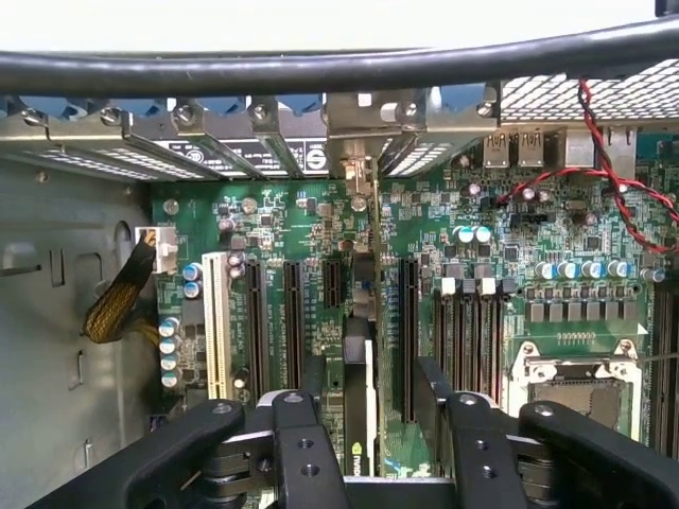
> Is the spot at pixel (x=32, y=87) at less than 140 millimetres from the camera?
yep
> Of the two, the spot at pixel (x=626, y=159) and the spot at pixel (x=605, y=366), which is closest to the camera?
the spot at pixel (x=626, y=159)
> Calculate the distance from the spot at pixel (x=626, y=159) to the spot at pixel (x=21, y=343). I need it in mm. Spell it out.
two hundred sixty millimetres
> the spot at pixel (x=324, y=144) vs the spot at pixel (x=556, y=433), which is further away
the spot at pixel (x=324, y=144)
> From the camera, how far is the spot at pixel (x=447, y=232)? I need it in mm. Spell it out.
two hundred twenty-six millimetres
